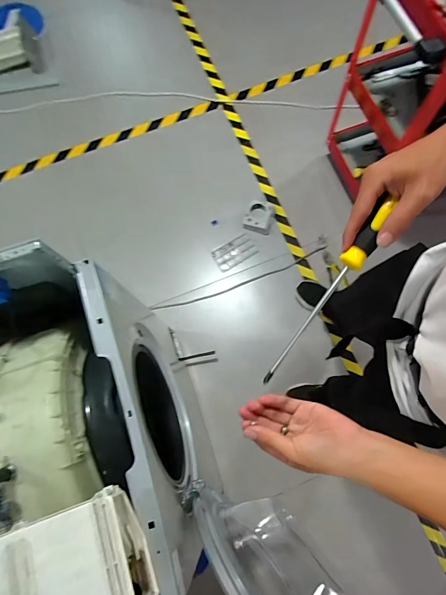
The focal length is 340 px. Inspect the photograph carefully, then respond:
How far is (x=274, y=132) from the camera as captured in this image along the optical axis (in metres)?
1.508

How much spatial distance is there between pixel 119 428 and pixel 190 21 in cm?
187.0

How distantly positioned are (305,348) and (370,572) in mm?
822

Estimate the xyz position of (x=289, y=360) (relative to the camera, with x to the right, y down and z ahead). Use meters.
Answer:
(0.265, 0.247, 1.300)

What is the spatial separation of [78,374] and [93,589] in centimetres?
34.3

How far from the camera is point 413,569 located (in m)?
1.136

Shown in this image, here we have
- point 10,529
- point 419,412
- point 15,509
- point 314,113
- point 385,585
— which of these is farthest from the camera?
point 314,113

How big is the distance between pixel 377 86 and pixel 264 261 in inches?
26.97

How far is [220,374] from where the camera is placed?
129.2 cm

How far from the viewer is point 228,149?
58.17 inches

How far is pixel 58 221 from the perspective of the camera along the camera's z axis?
1.528 m

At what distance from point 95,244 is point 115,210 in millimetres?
169

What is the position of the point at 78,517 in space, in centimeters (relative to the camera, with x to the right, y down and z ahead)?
(-18.6, 29.1, 46.3)

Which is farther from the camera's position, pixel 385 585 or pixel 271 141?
pixel 271 141

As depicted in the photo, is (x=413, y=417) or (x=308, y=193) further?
(x=308, y=193)

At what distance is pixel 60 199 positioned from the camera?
5.039ft

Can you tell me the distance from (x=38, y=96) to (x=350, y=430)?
1992mm

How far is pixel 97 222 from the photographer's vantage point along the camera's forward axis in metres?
1.547

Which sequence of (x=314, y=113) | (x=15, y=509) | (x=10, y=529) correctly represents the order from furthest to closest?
(x=314, y=113) > (x=15, y=509) > (x=10, y=529)

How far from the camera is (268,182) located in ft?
4.703

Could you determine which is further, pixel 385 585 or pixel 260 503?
pixel 385 585

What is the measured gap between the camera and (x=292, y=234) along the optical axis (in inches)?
54.24

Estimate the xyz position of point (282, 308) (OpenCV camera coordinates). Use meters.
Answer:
(0.241, 0.045, 1.324)
